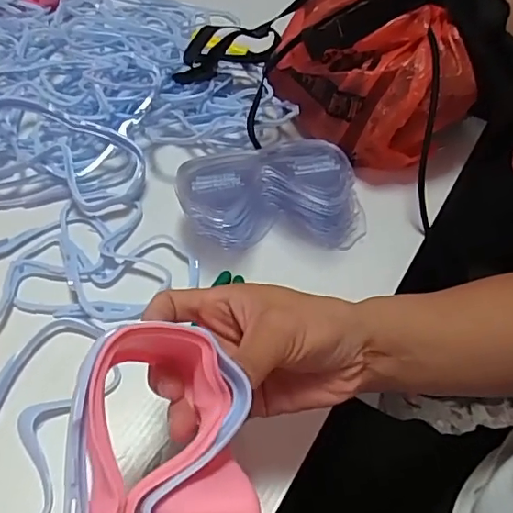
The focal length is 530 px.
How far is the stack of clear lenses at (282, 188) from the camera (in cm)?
44.6
